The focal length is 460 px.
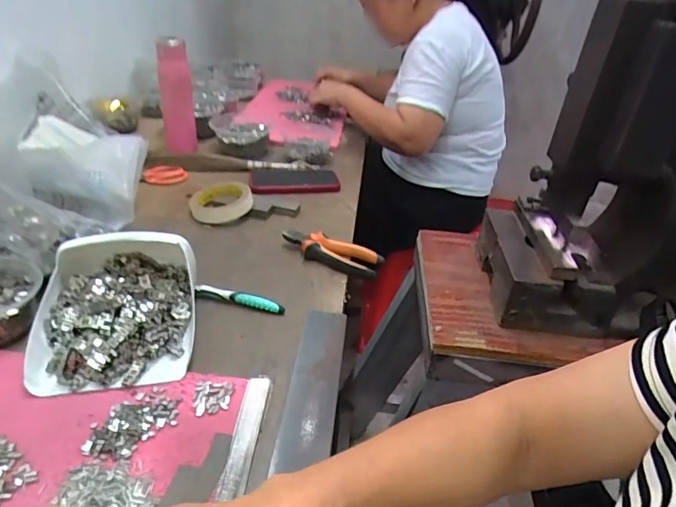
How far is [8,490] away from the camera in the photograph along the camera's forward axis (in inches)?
13.87

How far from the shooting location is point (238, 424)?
1.364ft

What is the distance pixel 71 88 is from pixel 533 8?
4.525ft

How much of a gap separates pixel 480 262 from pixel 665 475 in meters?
0.50

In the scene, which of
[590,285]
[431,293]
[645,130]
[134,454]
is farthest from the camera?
[431,293]

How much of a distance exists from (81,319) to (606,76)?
2.010 feet

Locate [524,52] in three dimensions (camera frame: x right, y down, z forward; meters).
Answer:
(0.644, -0.697, 1.601)

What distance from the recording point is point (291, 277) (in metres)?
0.62

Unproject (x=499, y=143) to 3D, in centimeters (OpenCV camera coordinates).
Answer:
(41.5, -28.2, 119.1)

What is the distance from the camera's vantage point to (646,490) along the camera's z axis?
270mm

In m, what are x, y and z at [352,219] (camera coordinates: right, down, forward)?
(0.027, -0.061, 0.825)

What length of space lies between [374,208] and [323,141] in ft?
1.01

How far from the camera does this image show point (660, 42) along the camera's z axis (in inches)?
18.24

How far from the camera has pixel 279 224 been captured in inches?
29.66

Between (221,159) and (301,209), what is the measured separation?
245 mm

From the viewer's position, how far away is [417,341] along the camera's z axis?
3.222 ft

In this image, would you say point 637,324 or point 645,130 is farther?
point 637,324

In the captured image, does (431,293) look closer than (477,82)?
Yes

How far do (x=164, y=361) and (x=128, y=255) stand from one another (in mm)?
153

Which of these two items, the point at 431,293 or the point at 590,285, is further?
the point at 431,293

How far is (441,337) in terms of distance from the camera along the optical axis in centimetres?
60.2

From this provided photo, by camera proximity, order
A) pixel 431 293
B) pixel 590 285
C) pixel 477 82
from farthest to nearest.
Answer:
pixel 477 82 → pixel 431 293 → pixel 590 285

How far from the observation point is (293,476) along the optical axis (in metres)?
0.30
